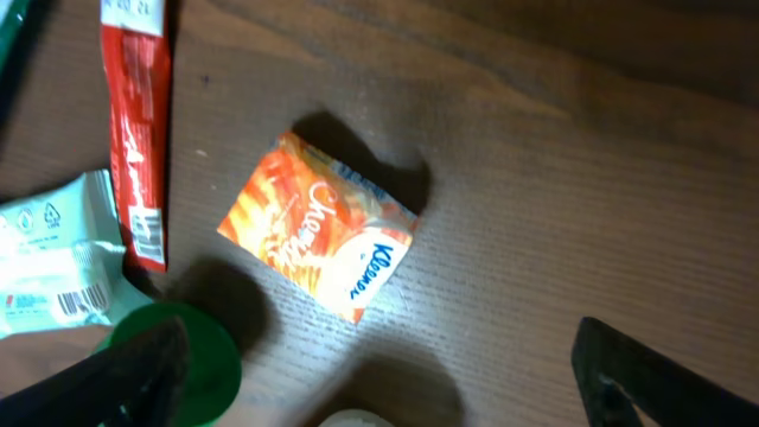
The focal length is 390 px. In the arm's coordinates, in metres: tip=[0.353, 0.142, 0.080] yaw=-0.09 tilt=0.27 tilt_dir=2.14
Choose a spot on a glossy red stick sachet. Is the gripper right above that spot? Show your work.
Glossy red stick sachet: at (133, 37)
Where the gripper would land: (401, 268)
Gap right in the image: about -0.119 m
Gap up in the image: about 0.093 m
Image right, in the arm's axes = (cos(yaw), sin(yaw)) = (cos(-0.09), sin(-0.09)) = (0.996, -0.090)
Image up, in the arm's axes = (-sin(yaw), cos(yaw)) = (0.090, 0.996)
Move = gap right * image right + gap up * image up = -0.119 * (0.996, -0.090) + 0.093 * (0.090, 0.996) = (-0.110, 0.103) m
New position = tip + move = (0.353, 0.142) + (-0.110, 0.103) = (0.243, 0.245) m
Length of the move = sqrt((-0.110)^2 + 0.103^2) = 0.151 m
Lined up (within 0.02 m)? 0.151 >= 0.02, so no
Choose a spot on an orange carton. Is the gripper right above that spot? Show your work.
Orange carton: at (314, 220)
Where the gripper would land: (401, 268)
Gap right in the image: about -0.035 m
Gap up in the image: about 0.018 m
Image right, in the arm's axes = (cos(yaw), sin(yaw)) = (cos(-0.09), sin(-0.09)) = (0.996, -0.090)
Image up, in the arm's axes = (-sin(yaw), cos(yaw)) = (0.090, 0.996)
Move = gap right * image right + gap up * image up = -0.035 * (0.996, -0.090) + 0.018 * (0.090, 0.996) = (-0.033, 0.021) m
New position = tip + move = (0.353, 0.142) + (-0.033, 0.021) = (0.320, 0.163) m
Length of the move = sqrt((-0.033)^2 + 0.021^2) = 0.039 m
Lined up (within 0.02 m)? 0.039 >= 0.02, so no
